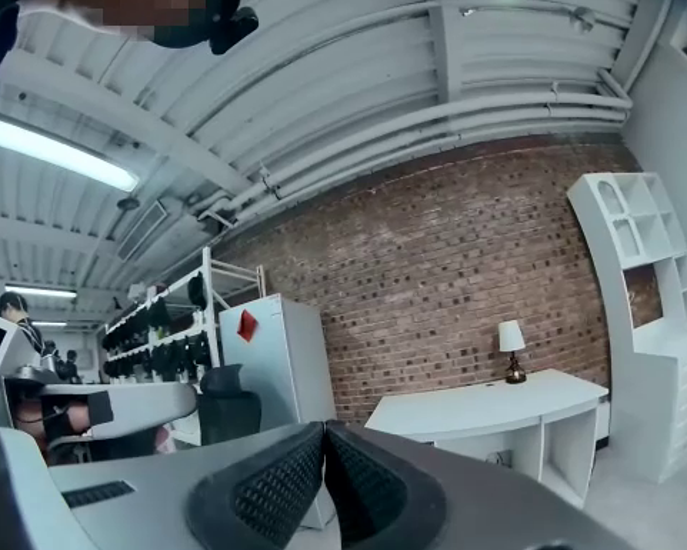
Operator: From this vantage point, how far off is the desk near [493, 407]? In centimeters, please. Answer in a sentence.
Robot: From the viewpoint of this photo, the desk near [493, 407] is 82 centimeters away.
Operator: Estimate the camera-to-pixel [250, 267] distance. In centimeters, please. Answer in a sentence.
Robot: Relative to the camera, pixel [250, 267] sits at a depth of 203 centimeters.
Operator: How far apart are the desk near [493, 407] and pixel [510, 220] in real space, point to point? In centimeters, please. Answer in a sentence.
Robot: The estimated distance from pixel [510, 220] to the desk near [493, 407] is 127 centimeters.
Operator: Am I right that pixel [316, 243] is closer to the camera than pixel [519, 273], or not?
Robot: Nope.
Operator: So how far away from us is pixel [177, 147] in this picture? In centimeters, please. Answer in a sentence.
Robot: From the viewpoint of this photo, pixel [177, 147] is 127 centimeters away.
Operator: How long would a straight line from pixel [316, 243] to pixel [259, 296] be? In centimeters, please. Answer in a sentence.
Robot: Measured point to point, pixel [316, 243] and pixel [259, 296] are 70 centimeters apart.
